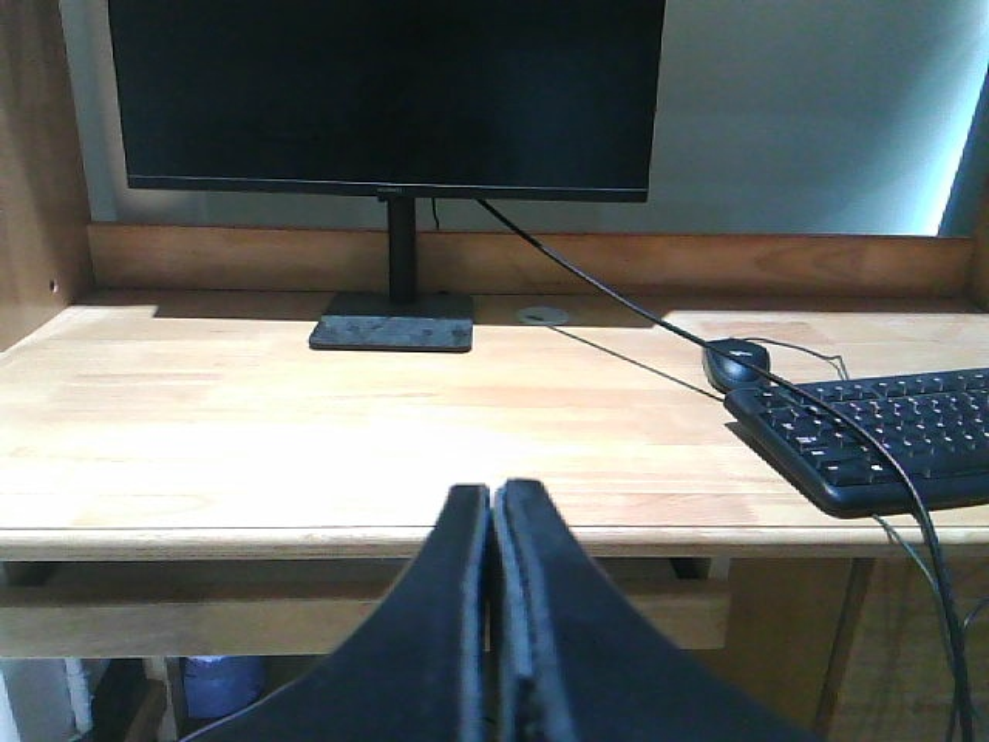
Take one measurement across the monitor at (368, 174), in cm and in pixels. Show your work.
Actual size: about 53.6 cm
Endpoints: (127, 174), (648, 174)
Size in pixels = 648 - 127 = 521 px
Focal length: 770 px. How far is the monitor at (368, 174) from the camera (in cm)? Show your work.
Depth = focal length * actual size / size in pixels = 770 * 53.6 / 521 = 79.2 cm
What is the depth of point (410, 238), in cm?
91.2
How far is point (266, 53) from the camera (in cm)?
75.4
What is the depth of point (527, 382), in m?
0.74
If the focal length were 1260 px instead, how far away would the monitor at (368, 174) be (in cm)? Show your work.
Depth = focal length * actual size / size in pixels = 1260 * 53.6 / 521 = 129.6 cm
